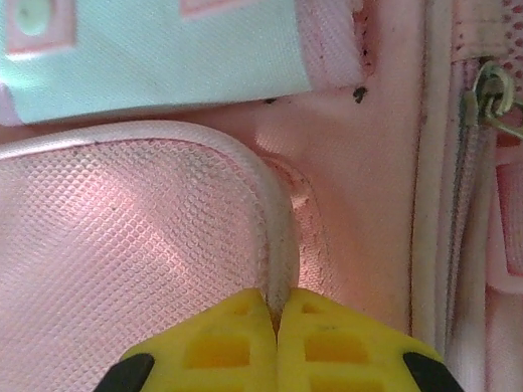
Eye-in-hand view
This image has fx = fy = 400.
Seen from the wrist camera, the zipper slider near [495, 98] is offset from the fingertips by 2.0 inches to the right.
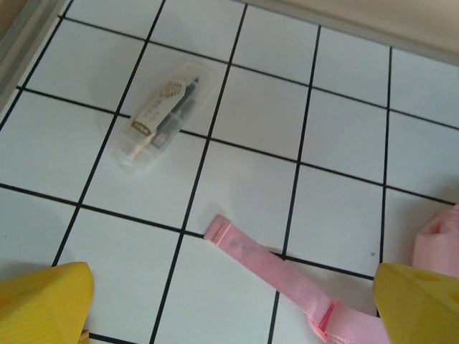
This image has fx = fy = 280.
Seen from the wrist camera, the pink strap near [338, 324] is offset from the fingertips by 3.5 inches to the right.
